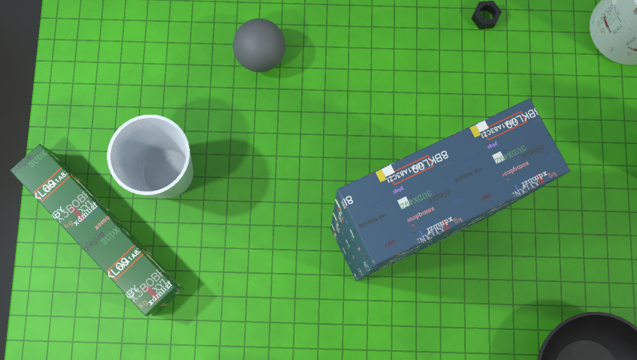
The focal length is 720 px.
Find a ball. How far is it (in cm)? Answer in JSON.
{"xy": [259, 45], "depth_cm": 70.2}
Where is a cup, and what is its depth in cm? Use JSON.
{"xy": [151, 157], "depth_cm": 73.0}
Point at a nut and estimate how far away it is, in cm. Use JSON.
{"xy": [487, 7], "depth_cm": 75.8}
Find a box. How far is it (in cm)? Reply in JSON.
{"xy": [444, 188], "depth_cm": 49.3}
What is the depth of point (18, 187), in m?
1.648
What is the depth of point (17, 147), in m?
1.666
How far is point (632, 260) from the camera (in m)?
0.716
